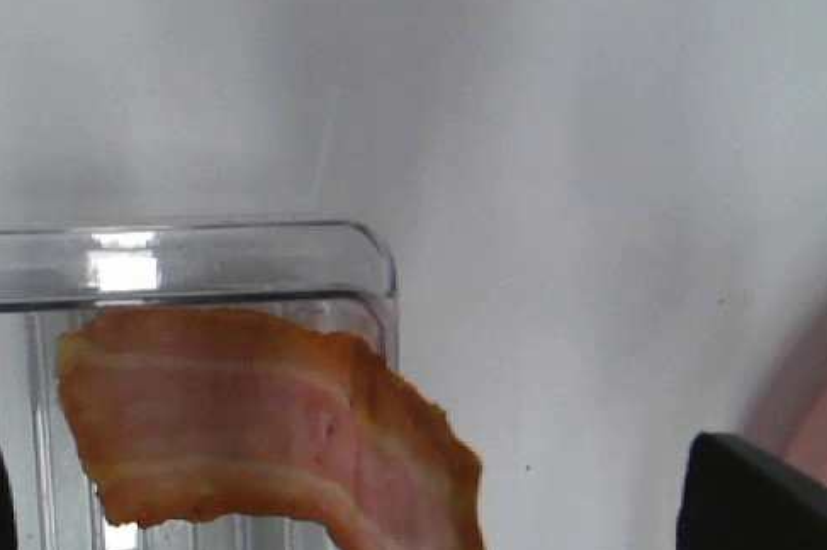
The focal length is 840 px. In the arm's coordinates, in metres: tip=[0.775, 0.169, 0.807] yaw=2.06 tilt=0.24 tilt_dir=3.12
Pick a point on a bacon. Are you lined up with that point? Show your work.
Bacon: pixel (282, 452)
Going straight down, the gripper lands at: (307, 383)
Offset right in the image ≈ -0.004 m
Offset up in the image ≈ -0.017 m
Image right, in the arm's axes = (cos(yaw), sin(yaw)) = (cos(2.06), sin(2.06)) = (-0.470, 0.883)
Image up, in the arm's axes = (-sin(yaw), cos(yaw)) = (-0.883, -0.470)
Move = offset right × image right + offset up × image up = -0.004 × (-0.470, 0.883) + (-0.017) × (-0.883, -0.470) = (0.017, 0.004) m
Target = tip + move = (0.775, 0.169) + (0.017, 0.004) = (0.792, 0.173) m
Length of the move = √(0.017² + 0.004²) = 0.017 m
Lined up (within 0.02 m)? 0.017 < 0.02, so yes
